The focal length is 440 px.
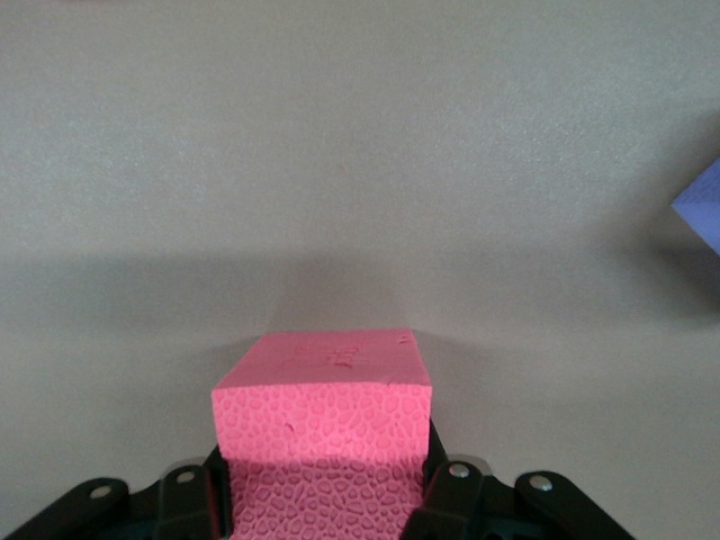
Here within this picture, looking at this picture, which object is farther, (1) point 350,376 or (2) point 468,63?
(2) point 468,63

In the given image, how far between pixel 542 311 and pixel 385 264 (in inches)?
2.61

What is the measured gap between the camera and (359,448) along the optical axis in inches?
4.74

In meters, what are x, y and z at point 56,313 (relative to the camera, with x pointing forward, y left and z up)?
(0.180, 0.128, -0.017)

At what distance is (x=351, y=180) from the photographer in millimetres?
170

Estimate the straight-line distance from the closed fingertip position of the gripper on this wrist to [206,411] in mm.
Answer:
59

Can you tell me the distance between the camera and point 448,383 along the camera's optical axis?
180mm

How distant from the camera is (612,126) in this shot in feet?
0.541

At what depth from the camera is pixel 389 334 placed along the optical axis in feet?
0.558

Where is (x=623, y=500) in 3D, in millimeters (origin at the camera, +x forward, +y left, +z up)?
(185, -112, -98)

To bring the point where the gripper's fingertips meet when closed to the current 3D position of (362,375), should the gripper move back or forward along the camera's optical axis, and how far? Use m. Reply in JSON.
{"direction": "back", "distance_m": 0.039}

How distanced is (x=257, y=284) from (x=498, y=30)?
13.4cm

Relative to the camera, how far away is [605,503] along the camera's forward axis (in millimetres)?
185

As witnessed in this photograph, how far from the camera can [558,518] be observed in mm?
93

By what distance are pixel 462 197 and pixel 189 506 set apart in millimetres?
134

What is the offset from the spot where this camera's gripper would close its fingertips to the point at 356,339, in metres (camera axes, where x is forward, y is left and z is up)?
(0.000, -0.008, 0.034)

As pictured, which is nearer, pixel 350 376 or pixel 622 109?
pixel 350 376

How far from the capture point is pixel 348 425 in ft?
0.392

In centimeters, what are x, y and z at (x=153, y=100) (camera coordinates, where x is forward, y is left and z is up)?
(16.8, 8.1, 6.7)

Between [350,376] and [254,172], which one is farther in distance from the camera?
[254,172]

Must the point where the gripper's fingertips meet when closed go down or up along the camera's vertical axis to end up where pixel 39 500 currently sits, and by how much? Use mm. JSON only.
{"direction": "down", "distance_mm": 42}

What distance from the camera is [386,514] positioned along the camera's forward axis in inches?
4.80

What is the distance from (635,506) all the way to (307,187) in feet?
0.633

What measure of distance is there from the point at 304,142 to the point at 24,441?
0.177m
